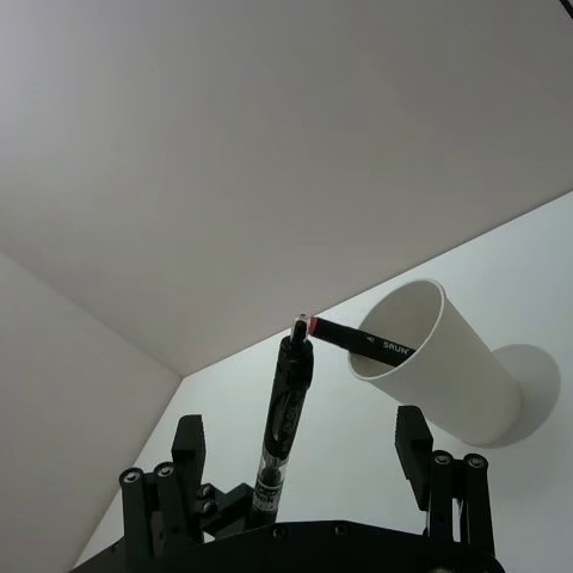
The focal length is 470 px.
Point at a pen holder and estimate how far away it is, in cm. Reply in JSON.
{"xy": [454, 379], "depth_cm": 31.2}
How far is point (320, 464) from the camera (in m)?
0.51
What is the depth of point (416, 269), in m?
0.60
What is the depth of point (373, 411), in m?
0.50
